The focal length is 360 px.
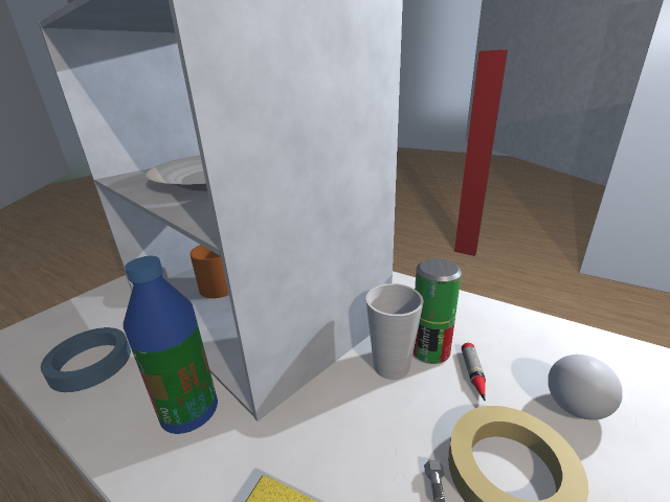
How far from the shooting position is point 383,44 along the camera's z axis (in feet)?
1.230

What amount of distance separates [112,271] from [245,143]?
2241mm

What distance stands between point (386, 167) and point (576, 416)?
1.134 ft

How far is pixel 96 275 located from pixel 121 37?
6.430 feet

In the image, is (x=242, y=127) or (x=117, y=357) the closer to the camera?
(x=242, y=127)

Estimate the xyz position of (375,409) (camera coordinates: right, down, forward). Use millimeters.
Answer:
(47, 183, 413)

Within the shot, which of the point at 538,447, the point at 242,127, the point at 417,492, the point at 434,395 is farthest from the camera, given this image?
the point at 434,395

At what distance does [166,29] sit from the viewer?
1.769 ft

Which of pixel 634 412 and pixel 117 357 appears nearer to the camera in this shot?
pixel 634 412

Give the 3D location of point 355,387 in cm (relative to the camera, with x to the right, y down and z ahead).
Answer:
(2.5, 16.9, 44.3)

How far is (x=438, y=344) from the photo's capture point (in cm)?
45.3

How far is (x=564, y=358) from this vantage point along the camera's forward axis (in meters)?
0.397

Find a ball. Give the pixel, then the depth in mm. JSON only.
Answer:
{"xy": [585, 387], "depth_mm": 363}

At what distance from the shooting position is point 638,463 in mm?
346

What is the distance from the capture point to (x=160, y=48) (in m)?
0.572

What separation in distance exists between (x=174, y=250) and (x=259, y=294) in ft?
1.342

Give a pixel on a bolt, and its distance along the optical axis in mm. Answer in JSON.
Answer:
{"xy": [434, 478], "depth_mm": 329}

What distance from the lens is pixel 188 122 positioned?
0.636m

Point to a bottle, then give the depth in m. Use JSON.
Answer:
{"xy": [168, 348], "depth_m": 0.346}

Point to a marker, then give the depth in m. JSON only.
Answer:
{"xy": [474, 368], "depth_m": 0.440}

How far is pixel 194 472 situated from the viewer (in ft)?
1.168
